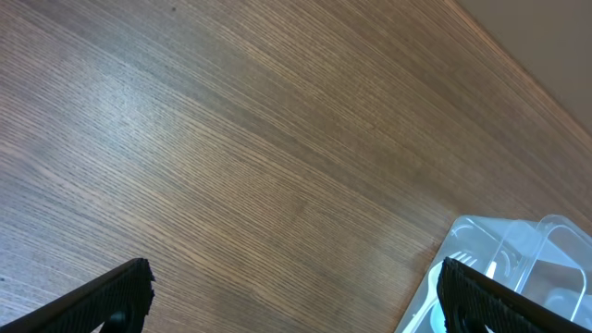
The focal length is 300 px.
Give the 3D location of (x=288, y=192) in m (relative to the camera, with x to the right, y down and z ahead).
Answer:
(-0.009, 0.024, 0.282)

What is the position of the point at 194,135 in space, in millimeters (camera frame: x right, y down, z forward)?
(-89, -28, 260)

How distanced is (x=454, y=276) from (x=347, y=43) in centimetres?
26.4

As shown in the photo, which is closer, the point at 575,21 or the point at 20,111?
the point at 20,111

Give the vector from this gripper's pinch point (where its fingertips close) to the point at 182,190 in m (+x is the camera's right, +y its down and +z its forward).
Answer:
(-0.097, -0.014, 0.162)

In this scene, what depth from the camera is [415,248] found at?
0.318 m

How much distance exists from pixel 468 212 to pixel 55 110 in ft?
1.339

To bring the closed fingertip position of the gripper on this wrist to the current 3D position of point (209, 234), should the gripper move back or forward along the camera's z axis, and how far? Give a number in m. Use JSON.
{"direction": "forward", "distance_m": 0.167}

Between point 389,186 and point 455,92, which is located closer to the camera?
point 389,186

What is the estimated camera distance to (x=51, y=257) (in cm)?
23.0

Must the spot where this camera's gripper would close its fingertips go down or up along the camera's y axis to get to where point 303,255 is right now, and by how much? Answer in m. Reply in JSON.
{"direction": "down", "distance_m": 0.050}

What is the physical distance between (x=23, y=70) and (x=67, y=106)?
3.9 centimetres

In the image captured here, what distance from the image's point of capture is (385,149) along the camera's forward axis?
1.016ft

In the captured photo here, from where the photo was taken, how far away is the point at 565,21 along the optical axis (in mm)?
293

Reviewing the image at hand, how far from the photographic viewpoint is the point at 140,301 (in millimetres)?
88

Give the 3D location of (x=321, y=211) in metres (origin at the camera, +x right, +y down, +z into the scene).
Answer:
(0.023, 0.042, 0.290)

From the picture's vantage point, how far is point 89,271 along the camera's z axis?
0.777ft

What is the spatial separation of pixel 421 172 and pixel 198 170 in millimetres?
227

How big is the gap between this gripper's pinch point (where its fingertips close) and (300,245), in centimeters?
19.3

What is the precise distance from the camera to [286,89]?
0.283 metres

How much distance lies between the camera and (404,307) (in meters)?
0.314

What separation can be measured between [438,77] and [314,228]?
0.706ft

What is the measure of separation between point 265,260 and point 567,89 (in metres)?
0.410

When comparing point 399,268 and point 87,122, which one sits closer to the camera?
point 87,122

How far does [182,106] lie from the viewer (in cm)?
25.8
